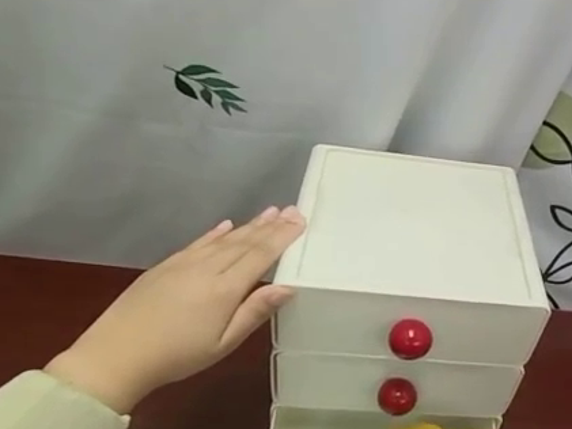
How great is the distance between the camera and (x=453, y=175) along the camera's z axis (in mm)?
533

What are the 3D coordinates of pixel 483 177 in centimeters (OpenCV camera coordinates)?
(17.0, -3.8, 53.2)

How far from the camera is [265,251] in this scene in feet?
1.454

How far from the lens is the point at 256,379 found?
55.4cm

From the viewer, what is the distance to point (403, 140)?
0.579m

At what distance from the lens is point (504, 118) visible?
0.546 meters

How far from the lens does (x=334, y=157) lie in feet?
1.803

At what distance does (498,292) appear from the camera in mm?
412

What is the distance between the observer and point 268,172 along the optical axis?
0.634m

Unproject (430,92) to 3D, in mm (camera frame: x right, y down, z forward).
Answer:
(124, -119, 543)

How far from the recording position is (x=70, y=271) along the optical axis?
0.743m

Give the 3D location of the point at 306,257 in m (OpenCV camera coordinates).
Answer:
(0.014, 0.033, 0.439)
